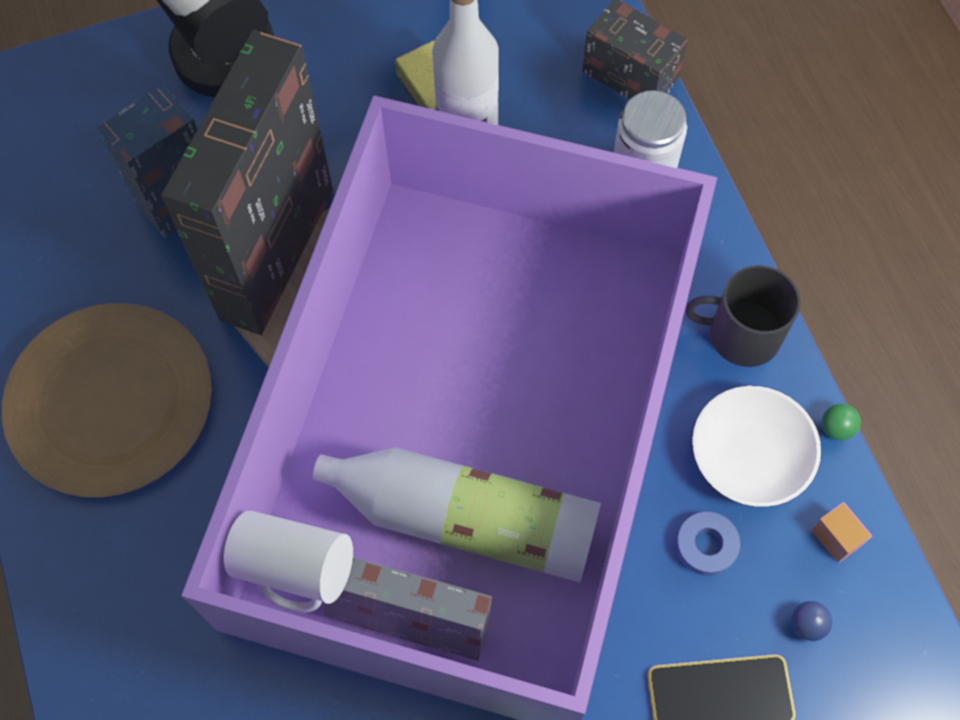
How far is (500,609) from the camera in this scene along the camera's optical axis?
1.365m

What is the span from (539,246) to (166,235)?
0.463m

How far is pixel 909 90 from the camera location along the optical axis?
252.2 cm

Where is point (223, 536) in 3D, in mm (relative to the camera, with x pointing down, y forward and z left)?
(176, 1247, 256)

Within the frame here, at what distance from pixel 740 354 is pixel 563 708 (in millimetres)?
493

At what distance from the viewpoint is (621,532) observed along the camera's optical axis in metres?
1.226

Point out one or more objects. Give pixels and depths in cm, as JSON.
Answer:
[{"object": "bowl", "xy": [756, 446], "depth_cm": 143.7}, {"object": "box", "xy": [252, 182], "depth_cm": 130.6}]

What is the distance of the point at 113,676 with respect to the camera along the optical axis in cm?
134.2

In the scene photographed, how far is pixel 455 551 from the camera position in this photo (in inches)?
54.74

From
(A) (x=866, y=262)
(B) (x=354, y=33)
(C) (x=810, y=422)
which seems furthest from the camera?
(A) (x=866, y=262)

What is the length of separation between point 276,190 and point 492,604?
0.514 meters

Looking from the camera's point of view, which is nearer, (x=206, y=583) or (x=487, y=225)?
(x=206, y=583)

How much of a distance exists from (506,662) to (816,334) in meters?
1.194

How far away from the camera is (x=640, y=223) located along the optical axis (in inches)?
58.88

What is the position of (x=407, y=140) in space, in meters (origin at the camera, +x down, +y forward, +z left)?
(-0.259, 1.475, 0.086)

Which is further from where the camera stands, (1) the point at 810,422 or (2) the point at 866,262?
(2) the point at 866,262

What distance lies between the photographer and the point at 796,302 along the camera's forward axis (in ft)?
4.644

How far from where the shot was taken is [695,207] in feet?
4.691
